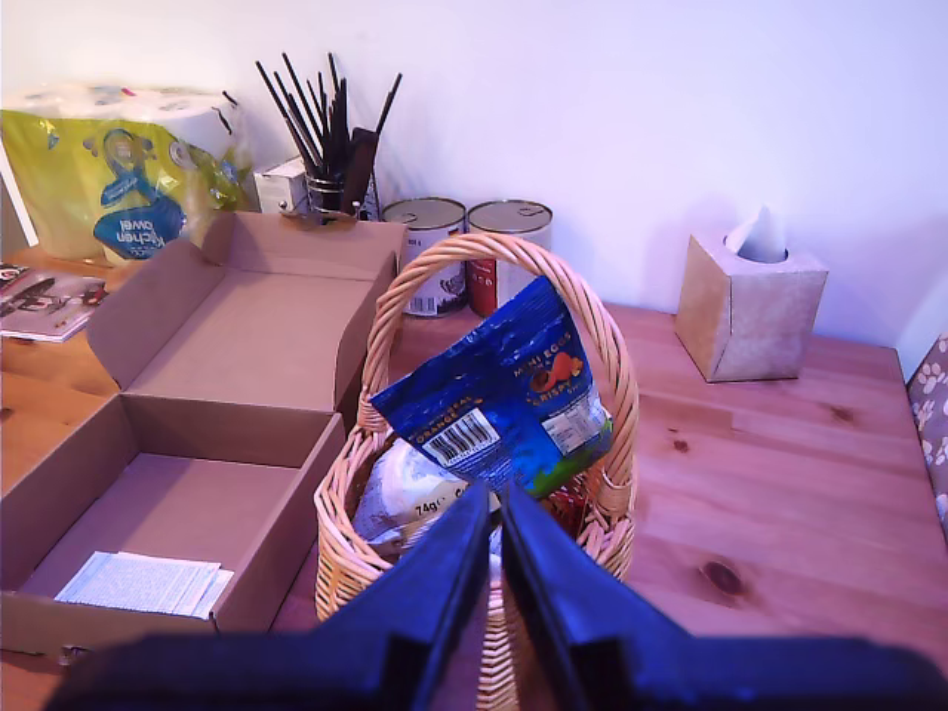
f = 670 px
Q: Give me the range from the camera to the basket located at <348, 548>.
A: It's 0.348 m away.
Q: Let's figure out how wide the tissue box located at <748, 304> is.
A: Maybe 0.137 m.
Q: Which is the closer of the two, the white sheet located at <141, 582> or the tissue box located at <748, 304>?
A: The white sheet, by the look of it.
